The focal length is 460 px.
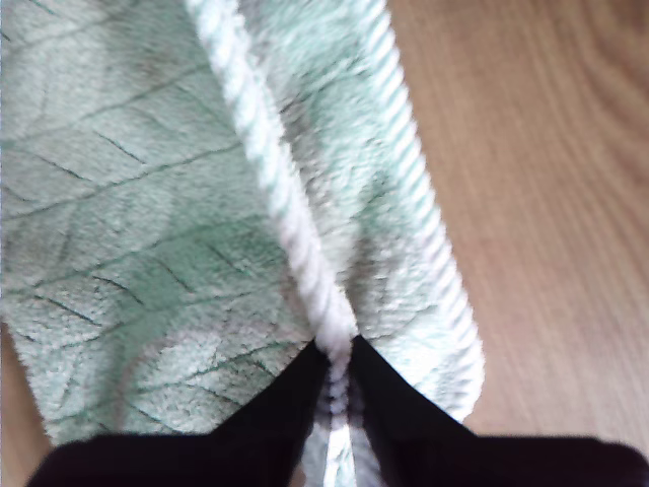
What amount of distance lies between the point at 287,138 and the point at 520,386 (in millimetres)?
122

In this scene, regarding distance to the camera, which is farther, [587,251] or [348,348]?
[587,251]

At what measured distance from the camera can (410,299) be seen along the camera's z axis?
0.156m

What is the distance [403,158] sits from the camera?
15.3 cm

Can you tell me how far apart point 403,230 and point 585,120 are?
0.078 metres

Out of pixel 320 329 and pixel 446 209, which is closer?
pixel 320 329

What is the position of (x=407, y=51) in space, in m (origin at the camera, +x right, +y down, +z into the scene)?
(0.026, -0.066, 0.157)

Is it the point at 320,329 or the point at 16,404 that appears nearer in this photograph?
the point at 320,329

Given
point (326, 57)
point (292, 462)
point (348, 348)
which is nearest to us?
point (292, 462)

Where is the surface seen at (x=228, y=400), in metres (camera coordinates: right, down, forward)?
(-0.034, 0.051, 0.151)

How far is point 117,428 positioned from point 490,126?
0.162 metres

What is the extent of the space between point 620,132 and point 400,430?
147mm

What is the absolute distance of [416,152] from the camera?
0.154 meters

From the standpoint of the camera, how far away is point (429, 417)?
0.273ft

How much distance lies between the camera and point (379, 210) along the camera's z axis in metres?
0.154

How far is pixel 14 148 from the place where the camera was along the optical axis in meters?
0.143

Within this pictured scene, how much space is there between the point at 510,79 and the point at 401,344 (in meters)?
0.100

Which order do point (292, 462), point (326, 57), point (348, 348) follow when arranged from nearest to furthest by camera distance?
1. point (292, 462)
2. point (348, 348)
3. point (326, 57)

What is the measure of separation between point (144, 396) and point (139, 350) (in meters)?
0.015

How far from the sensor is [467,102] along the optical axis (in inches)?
6.30

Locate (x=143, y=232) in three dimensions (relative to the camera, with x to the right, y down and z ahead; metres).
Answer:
(-0.061, -0.004, 0.150)

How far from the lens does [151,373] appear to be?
0.493ft

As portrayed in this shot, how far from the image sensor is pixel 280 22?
14.4 centimetres
